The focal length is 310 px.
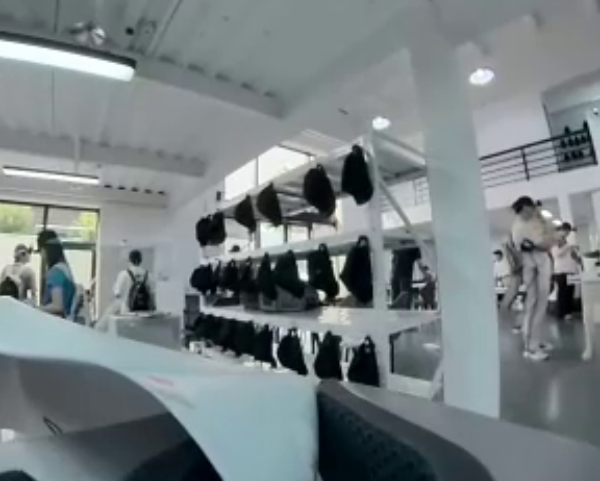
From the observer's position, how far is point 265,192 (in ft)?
6.041

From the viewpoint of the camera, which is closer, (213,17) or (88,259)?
(213,17)

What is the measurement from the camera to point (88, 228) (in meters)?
4.579

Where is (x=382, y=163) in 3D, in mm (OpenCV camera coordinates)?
(453, -427, 1678)

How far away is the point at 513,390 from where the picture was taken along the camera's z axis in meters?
1.956

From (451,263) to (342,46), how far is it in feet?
5.514

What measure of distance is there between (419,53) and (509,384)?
252.2 cm

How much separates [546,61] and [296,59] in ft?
20.210

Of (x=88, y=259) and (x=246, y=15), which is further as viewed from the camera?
(x=88, y=259)

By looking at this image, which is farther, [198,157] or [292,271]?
[198,157]

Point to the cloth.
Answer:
(134, 365)

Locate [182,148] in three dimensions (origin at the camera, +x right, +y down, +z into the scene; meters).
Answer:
(-1.443, -1.102, 3.667)

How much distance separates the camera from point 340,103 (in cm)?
236.6

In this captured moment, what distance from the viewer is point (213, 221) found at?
2459 millimetres

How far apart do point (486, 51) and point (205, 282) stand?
253.46 inches

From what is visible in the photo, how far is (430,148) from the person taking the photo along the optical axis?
1583 millimetres

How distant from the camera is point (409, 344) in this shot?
13.359 feet

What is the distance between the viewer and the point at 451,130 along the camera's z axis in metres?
1.500
